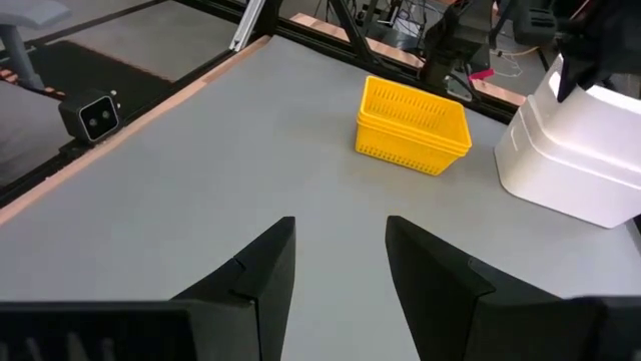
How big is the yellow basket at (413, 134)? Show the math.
Actual span ≈ 14.8 cm
Opposite edges: (359, 111), (470, 146)
Span in the image = √((470 - 359)² + (146 - 111)²) = 116 px
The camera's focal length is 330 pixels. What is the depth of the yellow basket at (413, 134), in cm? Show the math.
Depth = focal length · actual span / span in the image = 330 · 14.8 / 116 = 42.1 cm
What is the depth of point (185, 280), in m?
0.29
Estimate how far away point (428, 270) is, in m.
0.08
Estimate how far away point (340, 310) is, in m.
0.30
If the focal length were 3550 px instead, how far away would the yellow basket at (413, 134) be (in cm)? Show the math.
Depth = focal length · actual span / span in the image = 3550 · 14.8 / 116 = 452.9 cm
